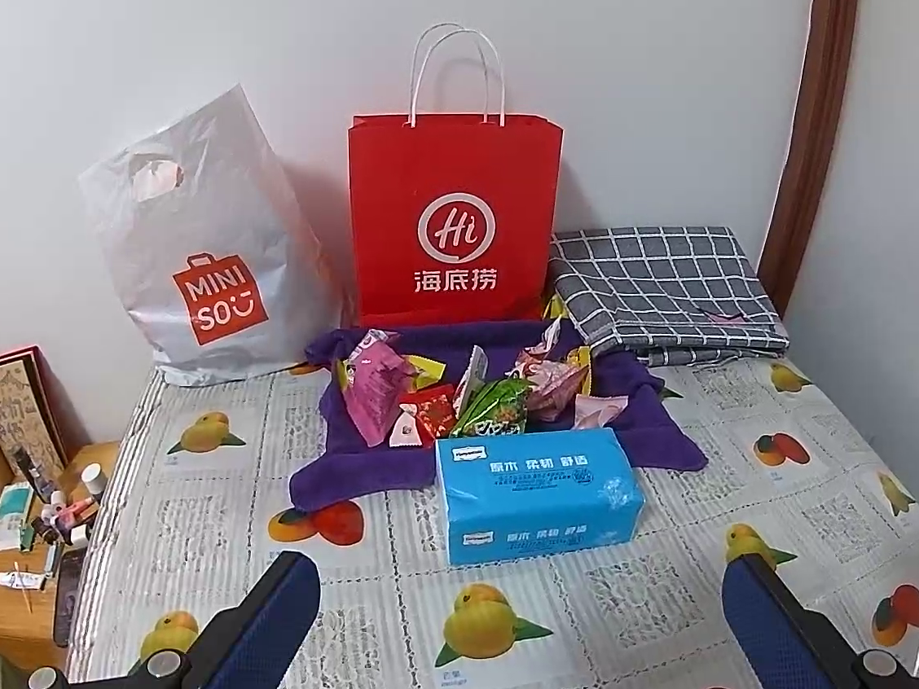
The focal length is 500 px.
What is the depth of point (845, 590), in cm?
37.6
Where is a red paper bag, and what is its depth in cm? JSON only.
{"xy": [450, 197], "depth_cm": 49.0}
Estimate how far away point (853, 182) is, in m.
0.605
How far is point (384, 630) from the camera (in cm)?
32.9
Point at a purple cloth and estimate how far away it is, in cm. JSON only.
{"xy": [350, 469], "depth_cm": 40.9}
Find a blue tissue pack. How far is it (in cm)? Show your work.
Position in the image: (540, 491)
Opposite edges: (443, 503), (634, 478)
Size in the image = √((634 - 443)² + (503 - 478)²) = 193 px
Physical size ≈ 15.1 cm
Distance from the camera = focal length × physical size / size in the image = 500 × 15.1 / 193 = 39.1 cm
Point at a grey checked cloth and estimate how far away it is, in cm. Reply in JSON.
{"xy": [672, 292], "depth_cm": 67.0}
